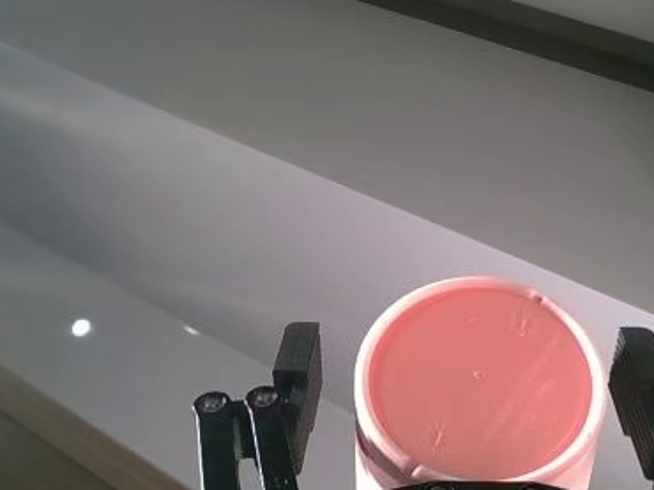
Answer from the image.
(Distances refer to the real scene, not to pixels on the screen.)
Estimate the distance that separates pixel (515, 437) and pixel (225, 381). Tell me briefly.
Looks like 1131 millimetres.
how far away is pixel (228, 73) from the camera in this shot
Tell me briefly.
Approximately 955 millimetres.
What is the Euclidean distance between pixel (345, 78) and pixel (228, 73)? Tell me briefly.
Roughly 156 millimetres in a straight line.
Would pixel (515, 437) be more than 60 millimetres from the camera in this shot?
yes
